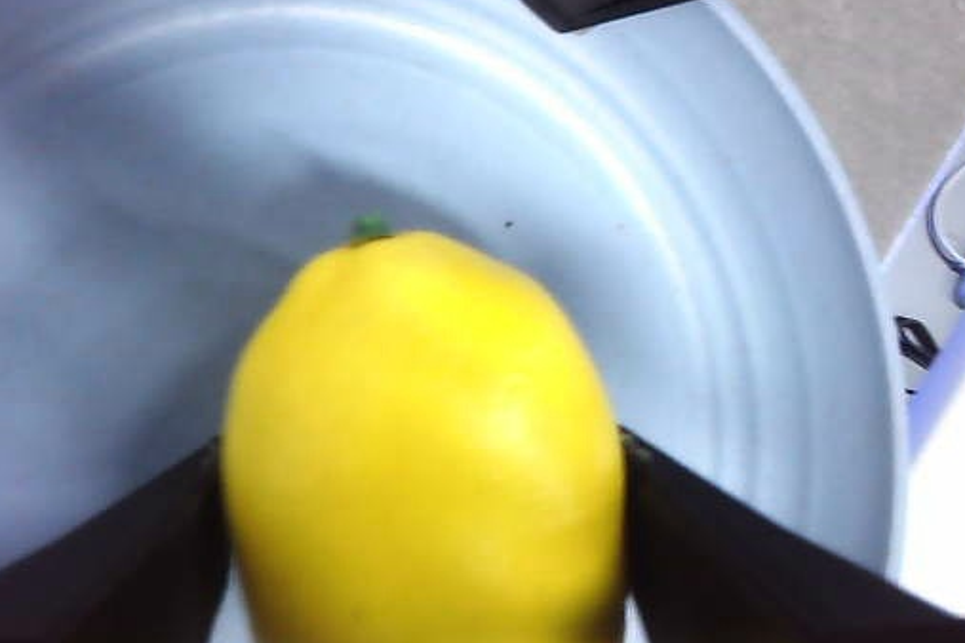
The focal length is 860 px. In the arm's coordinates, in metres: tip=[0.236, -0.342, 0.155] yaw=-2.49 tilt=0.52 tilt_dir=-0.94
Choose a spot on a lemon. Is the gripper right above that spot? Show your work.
Lemon: at (421, 482)
Going straight down, the gripper lands at: (425, 457)
Error right in the image ~ 0.000 m
Error up in the image ~ -0.002 m
Image right, in the arm's axes = (cos(yaw), sin(yaw)) = (cos(-2.49), sin(-2.49)) = (-0.795, -0.606)
Image up, in the arm's axes = (-sin(yaw), cos(yaw)) = (0.606, -0.795)
Move = error right * image right + error up * image up = 0.000 * (-0.795, -0.606) + (-0.002) * (0.606, -0.795) = (-0.001, 0.002) m
Goal = tip + move = (0.236, -0.342) + (-0.001, 0.002) = (0.235, -0.340) m
Distance to move = sqrt((-0.001)**2 + 0.002**2) = 0.002 m
Lined up (within 0.02 m)? 0.002 < 0.02, so yes
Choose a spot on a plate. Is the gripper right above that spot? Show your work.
Plate: at (71, 206)
Going straight down, the gripper lands at: (425, 457)
Error right in the image ~ -0.066 m
Error up in the image ~ 0.045 m
Image right, in the arm's axes = (cos(yaw), sin(yaw)) = (cos(-2.49), sin(-2.49)) = (-0.795, -0.606)
Image up, in the arm's axes = (-sin(yaw), cos(yaw)) = (0.606, -0.795)
Move = error right * image right + error up * image up = -0.066 * (-0.795, -0.606) + 0.045 * (0.606, -0.795) = (0.080, 0.004) m
Goal = tip + move = (0.236, -0.342) + (0.080, 0.004) = (0.316, -0.338) m
Distance to move = sqrt(0.080**2 + 0.004**2) = 0.080 m
Lined up (within 0.02 m)? 0.080 >= 0.02, so no
